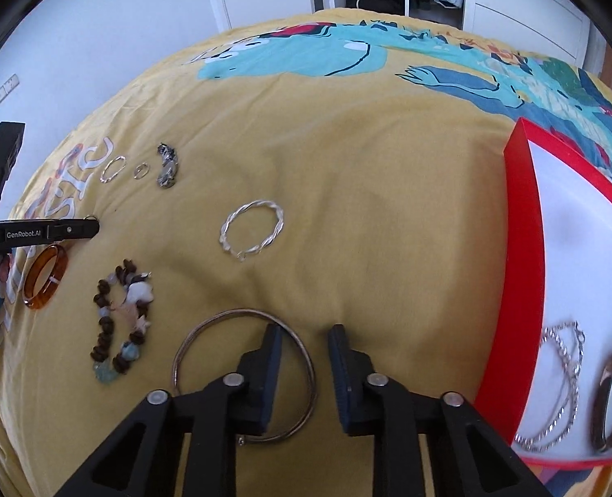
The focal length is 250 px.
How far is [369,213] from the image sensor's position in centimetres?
12.9

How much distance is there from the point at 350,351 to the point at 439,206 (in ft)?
0.306

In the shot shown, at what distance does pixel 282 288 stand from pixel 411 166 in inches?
4.24

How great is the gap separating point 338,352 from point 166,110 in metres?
0.338

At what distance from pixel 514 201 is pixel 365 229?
0.095m

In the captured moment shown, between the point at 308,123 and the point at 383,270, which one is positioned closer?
the point at 383,270

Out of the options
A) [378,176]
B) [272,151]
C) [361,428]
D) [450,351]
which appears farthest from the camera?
[272,151]

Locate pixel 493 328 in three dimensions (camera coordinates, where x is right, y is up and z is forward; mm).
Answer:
(87, -35, 89)

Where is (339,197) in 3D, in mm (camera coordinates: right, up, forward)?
(18, 28, 137)

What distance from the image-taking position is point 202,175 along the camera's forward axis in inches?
6.64

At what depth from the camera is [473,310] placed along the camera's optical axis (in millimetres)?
95

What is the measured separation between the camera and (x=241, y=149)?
0.174m

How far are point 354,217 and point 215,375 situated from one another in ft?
0.340

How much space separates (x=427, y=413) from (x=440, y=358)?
1.39 inches

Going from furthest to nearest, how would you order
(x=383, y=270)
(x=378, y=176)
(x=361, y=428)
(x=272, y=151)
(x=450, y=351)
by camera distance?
(x=272, y=151) → (x=378, y=176) → (x=383, y=270) → (x=450, y=351) → (x=361, y=428)

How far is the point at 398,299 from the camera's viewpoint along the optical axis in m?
0.105

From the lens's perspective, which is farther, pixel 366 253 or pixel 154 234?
pixel 154 234

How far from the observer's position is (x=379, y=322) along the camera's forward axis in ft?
0.331

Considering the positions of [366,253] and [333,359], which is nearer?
[333,359]

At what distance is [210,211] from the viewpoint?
148mm

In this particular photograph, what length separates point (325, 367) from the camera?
0.097m

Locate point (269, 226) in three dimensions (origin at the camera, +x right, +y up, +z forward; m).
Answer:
(-0.020, 0.012, 0.135)

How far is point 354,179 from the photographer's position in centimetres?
14.2
